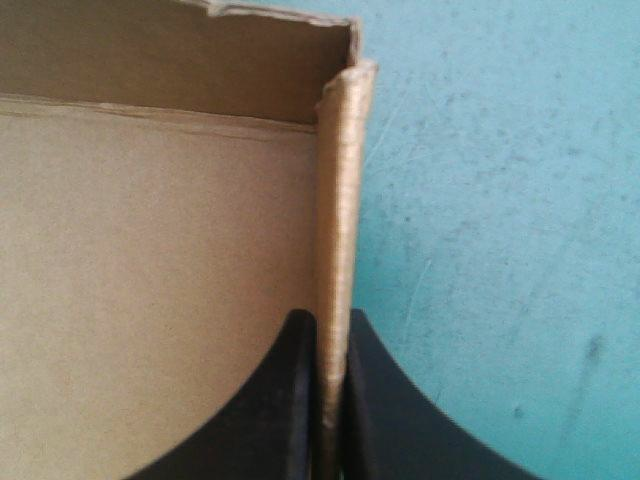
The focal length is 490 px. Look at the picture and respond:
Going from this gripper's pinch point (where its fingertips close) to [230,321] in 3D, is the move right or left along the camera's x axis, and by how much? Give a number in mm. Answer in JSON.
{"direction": "left", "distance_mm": 32}

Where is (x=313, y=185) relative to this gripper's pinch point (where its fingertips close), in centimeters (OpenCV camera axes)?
(-0.3, -4.3, 4.4)

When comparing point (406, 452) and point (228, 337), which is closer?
point (406, 452)

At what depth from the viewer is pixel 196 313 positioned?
0.563ft

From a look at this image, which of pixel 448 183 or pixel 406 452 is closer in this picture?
pixel 406 452

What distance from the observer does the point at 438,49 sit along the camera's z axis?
173 millimetres

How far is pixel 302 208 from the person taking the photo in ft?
0.549

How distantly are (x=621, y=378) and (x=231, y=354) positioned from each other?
143 mm

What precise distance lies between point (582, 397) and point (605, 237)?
0.060m

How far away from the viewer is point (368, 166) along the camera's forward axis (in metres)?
0.177

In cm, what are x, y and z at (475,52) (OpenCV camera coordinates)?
(5.4, -5.7, 17.3)

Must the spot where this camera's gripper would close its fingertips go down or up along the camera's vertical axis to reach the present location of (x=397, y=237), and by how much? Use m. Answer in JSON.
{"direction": "up", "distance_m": 0.025}

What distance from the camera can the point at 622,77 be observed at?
173 mm

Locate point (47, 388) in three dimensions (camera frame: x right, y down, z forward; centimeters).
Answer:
(-9.5, 6.0, 17.5)

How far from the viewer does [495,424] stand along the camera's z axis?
0.186m

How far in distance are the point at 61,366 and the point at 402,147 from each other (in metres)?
0.142

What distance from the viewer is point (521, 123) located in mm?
175

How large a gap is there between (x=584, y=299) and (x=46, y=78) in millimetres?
191

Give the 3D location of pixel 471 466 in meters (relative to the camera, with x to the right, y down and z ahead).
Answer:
(0.019, 0.031, 0.061)

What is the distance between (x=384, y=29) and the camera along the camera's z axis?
6.78 inches

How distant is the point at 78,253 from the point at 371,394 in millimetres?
127

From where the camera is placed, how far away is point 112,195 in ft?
0.546

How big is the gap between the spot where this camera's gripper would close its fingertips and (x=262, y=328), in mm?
55

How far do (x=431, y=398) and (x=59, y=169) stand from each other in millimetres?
154

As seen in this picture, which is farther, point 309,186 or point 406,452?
point 309,186
